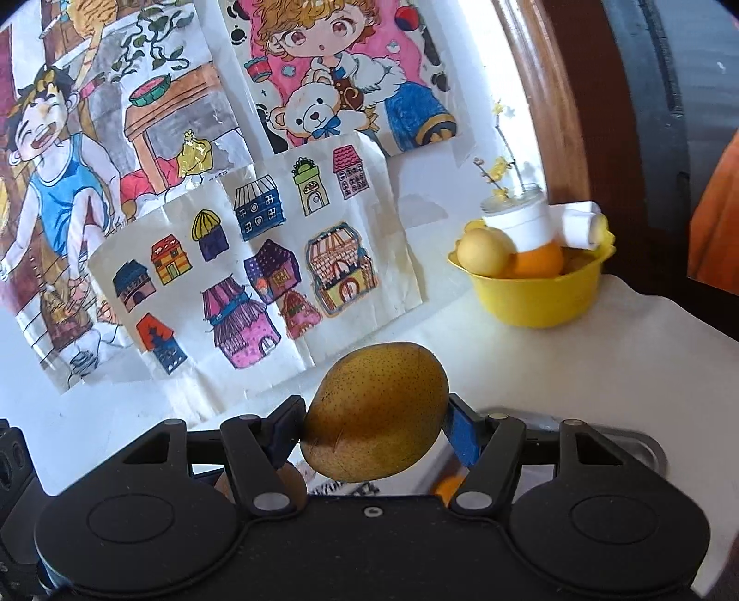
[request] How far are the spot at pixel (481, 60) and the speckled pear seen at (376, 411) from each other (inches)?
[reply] 20.5 inches.
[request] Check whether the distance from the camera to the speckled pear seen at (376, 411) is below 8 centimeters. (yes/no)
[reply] No.
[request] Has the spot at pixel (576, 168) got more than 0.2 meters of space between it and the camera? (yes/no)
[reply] Yes.
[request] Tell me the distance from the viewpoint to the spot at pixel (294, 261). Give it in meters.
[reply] 0.400 meters.
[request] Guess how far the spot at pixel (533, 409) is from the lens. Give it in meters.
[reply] 0.314 meters.
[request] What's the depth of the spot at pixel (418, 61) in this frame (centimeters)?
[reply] 36.7 centimeters.
